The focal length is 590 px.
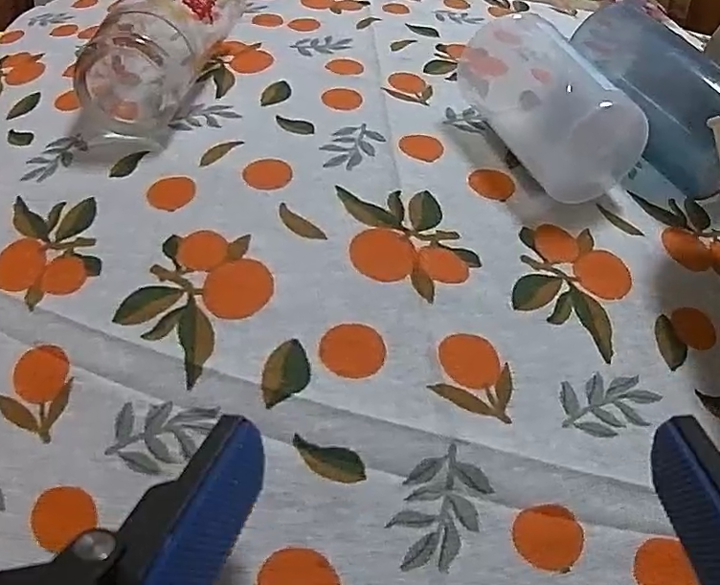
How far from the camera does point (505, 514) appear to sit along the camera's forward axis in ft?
0.49

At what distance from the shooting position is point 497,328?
0.20 meters

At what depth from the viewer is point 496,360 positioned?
0.19 metres

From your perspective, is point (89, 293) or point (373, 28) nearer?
point (89, 293)

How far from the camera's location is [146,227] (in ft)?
0.70

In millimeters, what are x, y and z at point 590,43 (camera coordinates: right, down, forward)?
(113, -126, 261)

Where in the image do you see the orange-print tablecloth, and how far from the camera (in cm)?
[295,301], 19.6 cm

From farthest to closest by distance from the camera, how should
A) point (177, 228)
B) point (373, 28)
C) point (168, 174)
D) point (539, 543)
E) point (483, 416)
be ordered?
1. point (373, 28)
2. point (168, 174)
3. point (177, 228)
4. point (483, 416)
5. point (539, 543)

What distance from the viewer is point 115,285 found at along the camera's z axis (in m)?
0.19

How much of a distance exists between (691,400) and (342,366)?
0.393ft

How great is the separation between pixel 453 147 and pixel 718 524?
0.709 ft

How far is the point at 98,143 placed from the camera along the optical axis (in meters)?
0.25

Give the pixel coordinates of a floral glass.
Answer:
[160,43]

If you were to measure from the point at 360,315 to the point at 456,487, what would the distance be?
0.216 feet

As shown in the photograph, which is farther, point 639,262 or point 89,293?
point 639,262

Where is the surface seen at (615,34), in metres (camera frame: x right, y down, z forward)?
(0.124, -0.129, 0.253)

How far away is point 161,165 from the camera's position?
9.38 inches

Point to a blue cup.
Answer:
(666, 99)

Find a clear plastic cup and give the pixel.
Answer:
(552,119)

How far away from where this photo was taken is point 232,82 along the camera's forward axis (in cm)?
28.9

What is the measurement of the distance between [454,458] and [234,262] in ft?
0.33
